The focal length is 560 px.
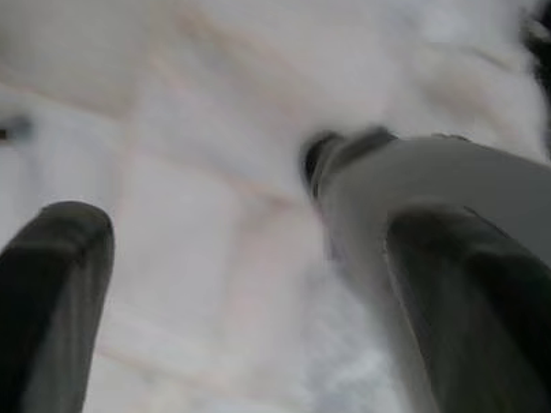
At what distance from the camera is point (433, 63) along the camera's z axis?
59.7 centimetres

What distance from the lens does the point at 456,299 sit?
81 mm

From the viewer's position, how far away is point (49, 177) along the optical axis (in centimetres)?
62.8

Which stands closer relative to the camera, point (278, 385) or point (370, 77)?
point (370, 77)

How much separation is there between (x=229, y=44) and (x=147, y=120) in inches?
4.87

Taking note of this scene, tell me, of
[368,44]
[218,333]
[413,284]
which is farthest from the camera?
[218,333]

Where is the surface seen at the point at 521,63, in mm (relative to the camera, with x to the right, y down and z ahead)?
(252, -148, 596)

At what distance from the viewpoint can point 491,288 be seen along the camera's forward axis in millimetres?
75

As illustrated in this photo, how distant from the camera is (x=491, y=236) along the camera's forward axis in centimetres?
8.7

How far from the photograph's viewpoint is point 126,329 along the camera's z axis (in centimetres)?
66.3

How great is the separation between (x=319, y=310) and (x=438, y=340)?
1.894 ft

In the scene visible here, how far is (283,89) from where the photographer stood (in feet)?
1.98

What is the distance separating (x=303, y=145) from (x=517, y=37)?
0.24 metres

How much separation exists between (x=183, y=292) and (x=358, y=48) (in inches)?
13.29

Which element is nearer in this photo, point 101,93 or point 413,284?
point 413,284

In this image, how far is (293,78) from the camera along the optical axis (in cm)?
60.1

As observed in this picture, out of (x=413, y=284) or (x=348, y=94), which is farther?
(x=348, y=94)

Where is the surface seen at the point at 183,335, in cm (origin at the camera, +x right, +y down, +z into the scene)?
(-11.2, 15.6, 66.4)

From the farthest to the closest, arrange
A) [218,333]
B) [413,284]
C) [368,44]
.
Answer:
[218,333], [368,44], [413,284]

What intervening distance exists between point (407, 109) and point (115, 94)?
319 millimetres

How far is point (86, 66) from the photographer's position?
1.971 feet

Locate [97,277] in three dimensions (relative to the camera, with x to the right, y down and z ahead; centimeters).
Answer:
(-2.9, 1.2, 8.9)

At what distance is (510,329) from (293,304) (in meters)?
0.59
